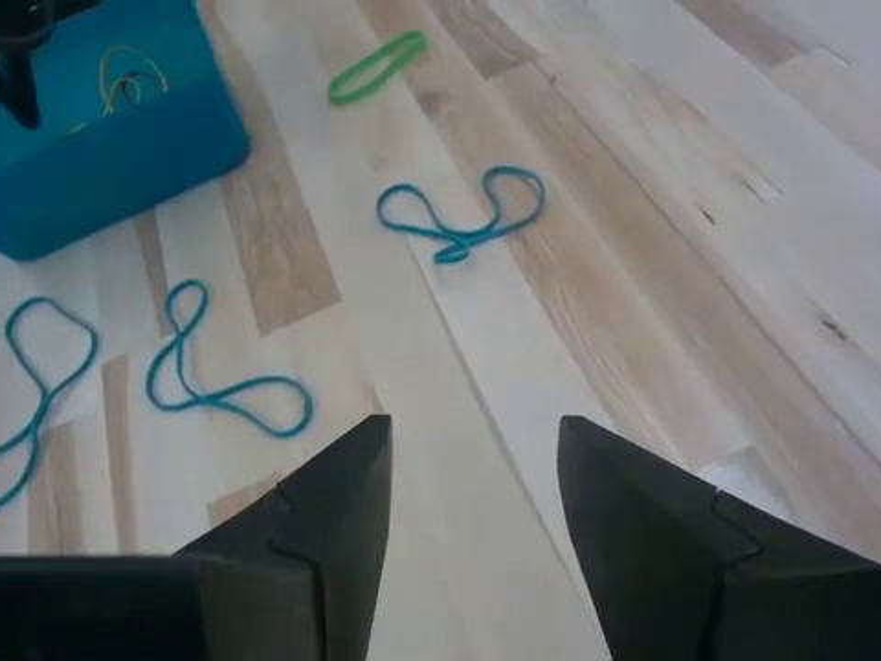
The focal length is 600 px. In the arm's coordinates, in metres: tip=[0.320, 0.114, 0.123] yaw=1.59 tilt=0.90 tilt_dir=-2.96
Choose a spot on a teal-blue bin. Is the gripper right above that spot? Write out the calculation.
Teal-blue bin: pixel (24, 186)
Going straight down, the gripper lands at: (523, 565)
Error right in the image ≈ -0.255 m
Error up in the image ≈ 0.197 m
Image right, in the arm's axes = (cos(yaw), sin(yaw)) = (cos(1.59), sin(1.59)) = (-0.019, 1.000)
Image up, in the arm's axes = (-sin(yaw), cos(yaw)) = (-1.000, -0.019)
Move = error right × image right + error up × image up = -0.255 × (-0.019, 1.000) + 0.197 × (-1.000, -0.019) = (-0.192, -0.259) m
New position = tip + move = (0.320, 0.114) + (-0.192, -0.259) = (0.128, -0.145) m
Distance to move = √((-0.192)² + (-0.259)²) = 0.322 m
Lined up (within 0.02 m)? 0.322 ≥ 0.02, so no
